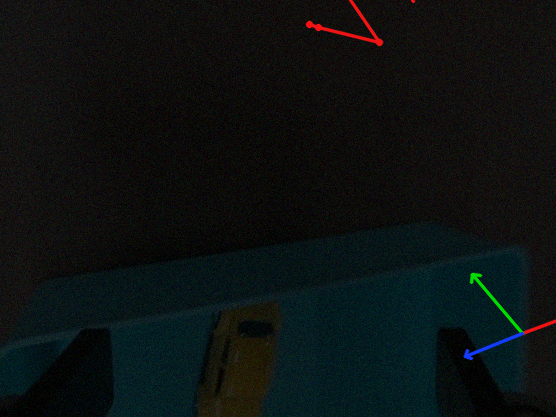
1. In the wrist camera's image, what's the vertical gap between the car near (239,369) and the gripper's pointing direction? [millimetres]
99 down
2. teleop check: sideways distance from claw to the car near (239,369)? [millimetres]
33 to the left
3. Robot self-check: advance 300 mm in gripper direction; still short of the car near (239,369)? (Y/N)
N
